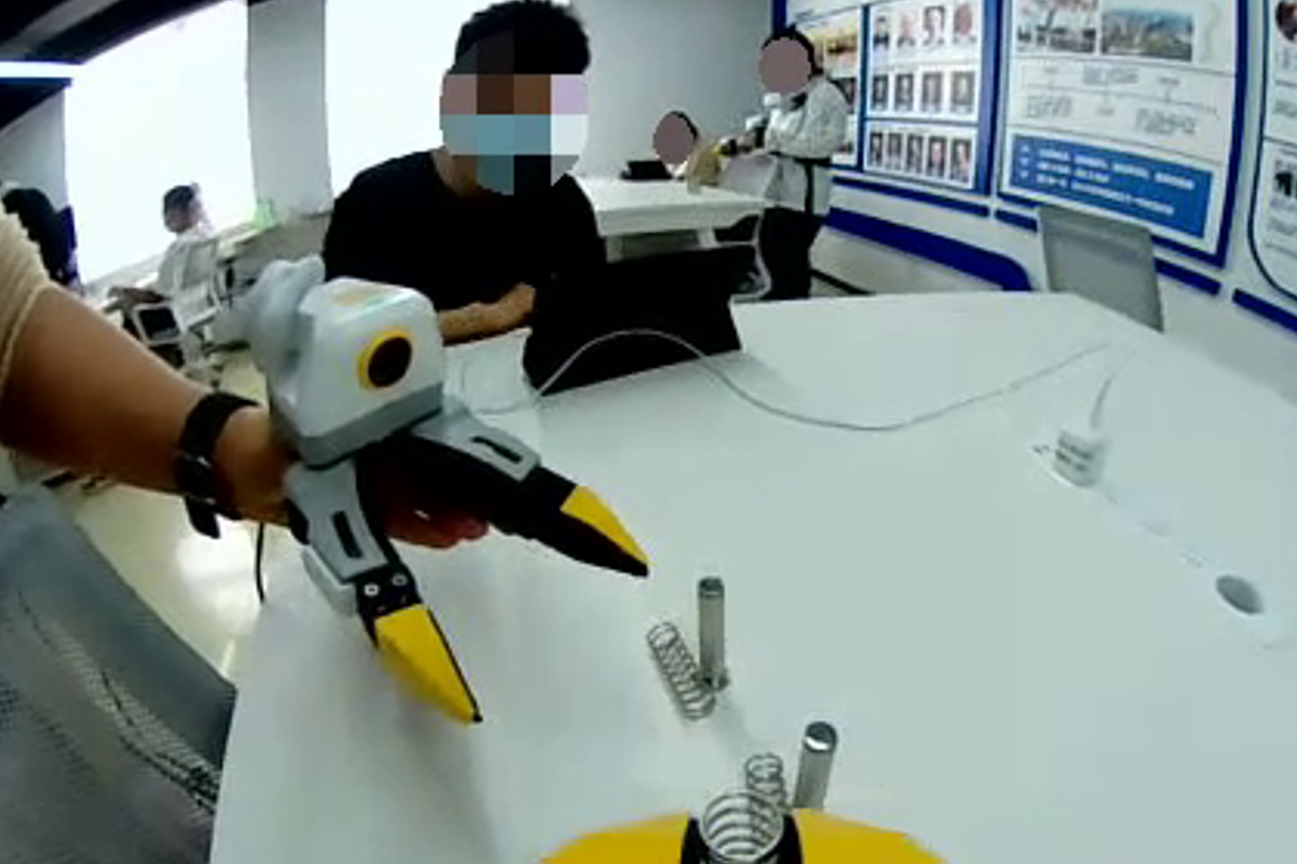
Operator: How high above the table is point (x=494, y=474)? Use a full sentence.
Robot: Relative to the table, the height of point (x=494, y=474) is 93 millimeters.
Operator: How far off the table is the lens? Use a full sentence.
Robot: The camera is 228 millimeters above the table.
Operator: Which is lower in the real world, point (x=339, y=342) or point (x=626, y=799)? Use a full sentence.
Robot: The one that's lower is point (x=626, y=799).
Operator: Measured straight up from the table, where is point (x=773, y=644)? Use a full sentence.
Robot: Point (x=773, y=644) is 0 millimeters above the table.
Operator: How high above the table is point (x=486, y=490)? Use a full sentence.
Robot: Measured up from the table, point (x=486, y=490) is at 88 millimeters.
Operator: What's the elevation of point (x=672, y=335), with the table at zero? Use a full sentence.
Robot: Relative to the table, the height of point (x=672, y=335) is 30 millimeters.
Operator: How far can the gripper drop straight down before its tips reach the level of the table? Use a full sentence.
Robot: The fingertips are 109 millimeters off the table.
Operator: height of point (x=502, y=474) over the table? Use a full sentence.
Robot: Measured up from the table, point (x=502, y=474) is at 93 millimeters.
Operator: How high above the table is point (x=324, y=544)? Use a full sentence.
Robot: Point (x=324, y=544) is 100 millimeters above the table.
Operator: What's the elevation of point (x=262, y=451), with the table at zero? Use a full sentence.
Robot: Relative to the table, the height of point (x=262, y=451) is 117 millimeters.
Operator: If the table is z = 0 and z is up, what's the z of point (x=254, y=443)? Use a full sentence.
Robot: Measured up from the table, point (x=254, y=443) is at 120 millimeters.
